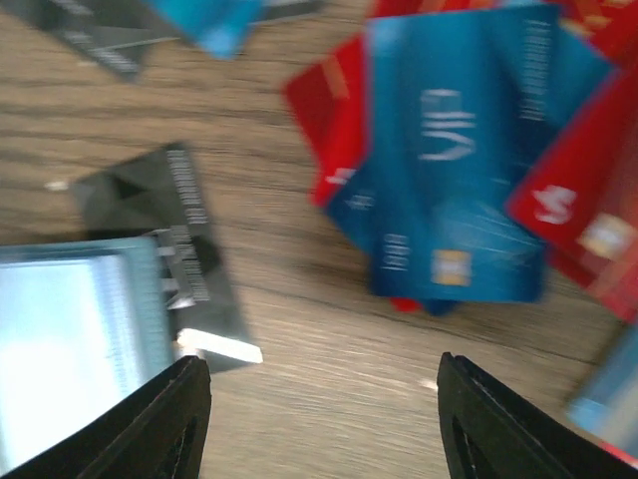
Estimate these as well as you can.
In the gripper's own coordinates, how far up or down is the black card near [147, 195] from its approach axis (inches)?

1.0 inches up

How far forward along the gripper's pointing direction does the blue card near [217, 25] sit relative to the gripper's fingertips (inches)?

2.8 inches

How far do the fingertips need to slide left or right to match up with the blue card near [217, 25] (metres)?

0.035 metres left

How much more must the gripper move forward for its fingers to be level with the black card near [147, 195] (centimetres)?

6.4 centimetres

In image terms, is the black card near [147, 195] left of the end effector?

yes

